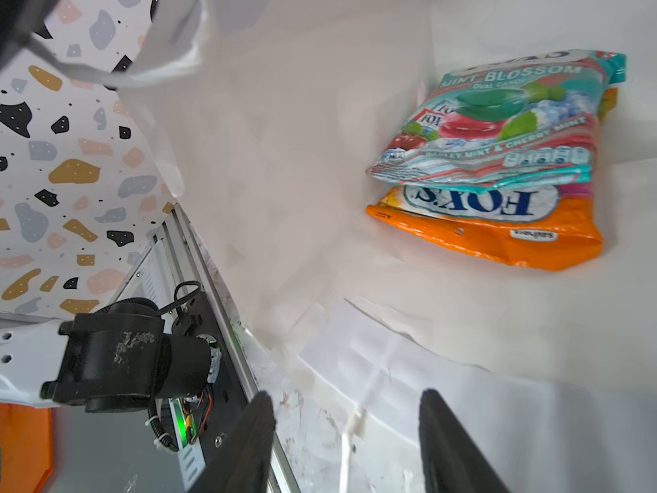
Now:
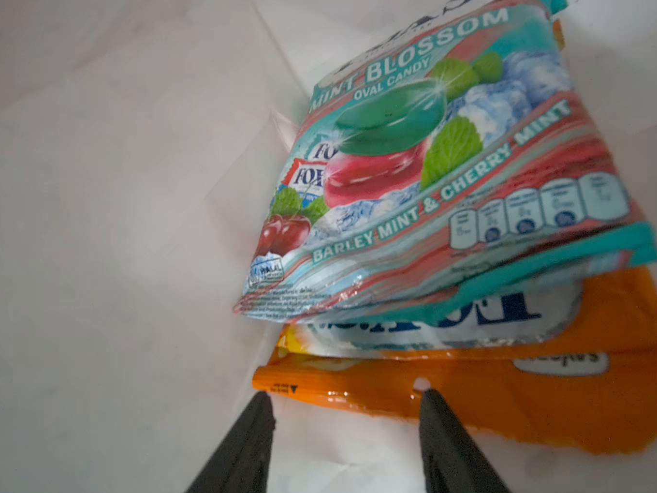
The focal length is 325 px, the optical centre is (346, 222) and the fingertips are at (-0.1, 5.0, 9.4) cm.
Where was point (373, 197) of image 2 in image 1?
[467, 138]
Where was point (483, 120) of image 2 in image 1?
[542, 117]
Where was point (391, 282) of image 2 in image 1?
[464, 174]
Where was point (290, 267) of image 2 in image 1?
[409, 157]
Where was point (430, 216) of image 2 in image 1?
[496, 153]
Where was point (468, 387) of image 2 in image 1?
[483, 238]
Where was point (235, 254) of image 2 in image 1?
[375, 145]
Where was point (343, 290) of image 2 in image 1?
[437, 172]
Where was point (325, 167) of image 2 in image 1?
[443, 117]
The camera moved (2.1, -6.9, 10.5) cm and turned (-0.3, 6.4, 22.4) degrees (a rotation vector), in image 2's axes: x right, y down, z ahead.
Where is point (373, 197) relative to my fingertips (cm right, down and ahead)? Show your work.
In image 1: (467, 138)
Lens distortion: small, but non-square pixels can throw off triangulation
Depth ≈ 12.4 cm
Right of the camera = (x - centre x) × depth / focal length = (373 - 346) × 12.4 / 325 = 1.0 cm
Down from the camera = (y - centre y) × depth / focal length = (197 - 222) × 12.4 / 325 = -1.0 cm
From the fingertips = (right, down, depth) - fingertips = (1.0, -1.0, 12.4) - (-0.1, 5.0, 9.4) = (1.1, -6.0, 3.0) cm
Between the fingers? no
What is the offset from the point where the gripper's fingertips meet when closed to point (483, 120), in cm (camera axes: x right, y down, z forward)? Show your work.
In image 1: (542, 117)
Lens distortion: small, but non-square pixels can throw off triangulation
Depth ≈ 11.0 cm
Right of the camera ≈ 4.6 cm
Down from the camera ≈ -3.3 cm
From the fingertips = (right, down, depth) - fingertips = (4.6, -3.3, 11.0) - (-0.1, 5.0, 9.4) = (4.7, -8.3, 1.6) cm
Between the fingers? no
